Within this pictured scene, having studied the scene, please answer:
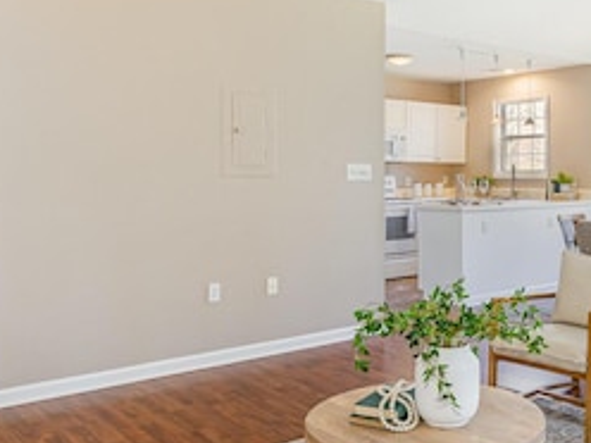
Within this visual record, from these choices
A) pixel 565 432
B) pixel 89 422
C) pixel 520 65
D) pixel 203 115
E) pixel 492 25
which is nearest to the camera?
pixel 565 432

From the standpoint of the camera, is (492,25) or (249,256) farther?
(492,25)

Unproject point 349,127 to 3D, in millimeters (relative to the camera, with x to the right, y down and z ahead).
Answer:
(401, -684, 5373)

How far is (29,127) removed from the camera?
4.35 metres

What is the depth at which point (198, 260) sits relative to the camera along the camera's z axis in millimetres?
4865

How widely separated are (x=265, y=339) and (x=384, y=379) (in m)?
1.03

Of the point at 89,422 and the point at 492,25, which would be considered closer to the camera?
the point at 89,422

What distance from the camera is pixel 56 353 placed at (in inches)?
178

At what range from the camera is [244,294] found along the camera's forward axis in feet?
16.5

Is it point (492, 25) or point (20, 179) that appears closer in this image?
point (20, 179)

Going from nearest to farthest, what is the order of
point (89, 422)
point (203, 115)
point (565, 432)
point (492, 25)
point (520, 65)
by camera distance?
point (565, 432)
point (89, 422)
point (203, 115)
point (492, 25)
point (520, 65)

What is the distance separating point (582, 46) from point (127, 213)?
4.71 meters

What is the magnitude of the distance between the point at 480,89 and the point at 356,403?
7309 mm

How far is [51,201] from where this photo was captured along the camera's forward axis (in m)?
4.44

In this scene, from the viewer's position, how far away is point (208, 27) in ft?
15.6

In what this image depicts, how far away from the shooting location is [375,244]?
5.60m

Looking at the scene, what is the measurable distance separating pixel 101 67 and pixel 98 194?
0.71 metres

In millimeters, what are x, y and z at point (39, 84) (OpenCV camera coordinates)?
(-1329, -755, 4350)

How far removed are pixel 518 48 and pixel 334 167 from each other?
2.69m

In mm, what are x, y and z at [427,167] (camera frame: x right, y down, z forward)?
(1745, -706, 9609)

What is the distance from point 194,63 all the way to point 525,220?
3714mm

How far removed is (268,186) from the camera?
5.06 metres

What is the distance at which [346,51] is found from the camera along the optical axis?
5.31m
